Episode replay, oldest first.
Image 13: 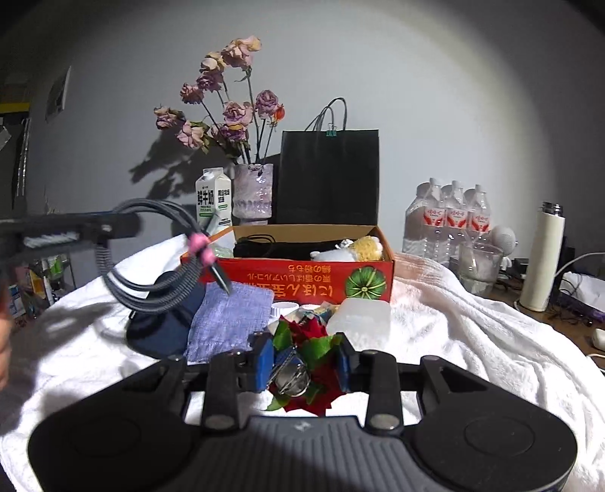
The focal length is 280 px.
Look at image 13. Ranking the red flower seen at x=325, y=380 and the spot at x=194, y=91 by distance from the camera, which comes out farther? The spot at x=194, y=91
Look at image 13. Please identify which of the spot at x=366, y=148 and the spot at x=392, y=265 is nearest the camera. The spot at x=392, y=265
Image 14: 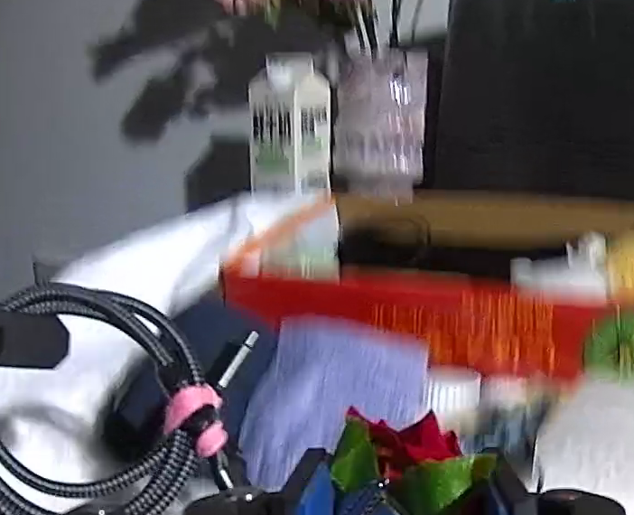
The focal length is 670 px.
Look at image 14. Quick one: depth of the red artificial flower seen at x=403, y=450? 0.125 m
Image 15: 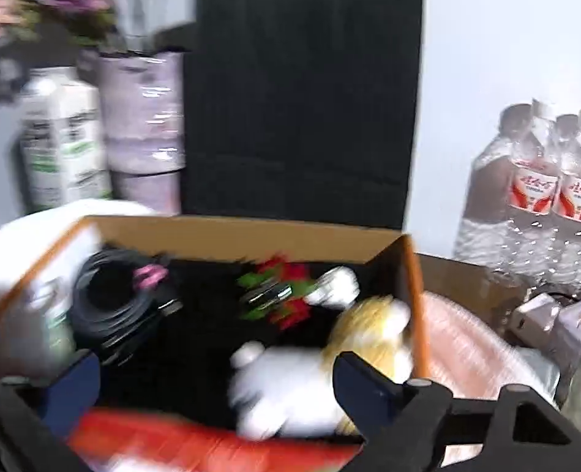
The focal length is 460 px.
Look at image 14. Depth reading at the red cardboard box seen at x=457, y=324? 0.425 m
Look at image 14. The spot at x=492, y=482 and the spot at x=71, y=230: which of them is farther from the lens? The spot at x=71, y=230
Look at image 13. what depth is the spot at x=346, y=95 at 0.657 m
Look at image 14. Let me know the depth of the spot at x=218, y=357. 0.383 m
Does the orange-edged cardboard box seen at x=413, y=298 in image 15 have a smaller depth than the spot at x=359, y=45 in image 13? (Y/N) Y
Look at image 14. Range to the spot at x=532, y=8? 0.658 m
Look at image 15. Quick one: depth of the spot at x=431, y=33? 0.471 m
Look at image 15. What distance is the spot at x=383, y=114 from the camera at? 0.423 m
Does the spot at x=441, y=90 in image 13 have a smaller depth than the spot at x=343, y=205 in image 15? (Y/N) N
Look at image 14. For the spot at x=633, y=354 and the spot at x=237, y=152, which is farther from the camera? The spot at x=237, y=152
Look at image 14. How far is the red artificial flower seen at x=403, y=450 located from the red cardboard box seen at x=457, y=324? 0.309 m
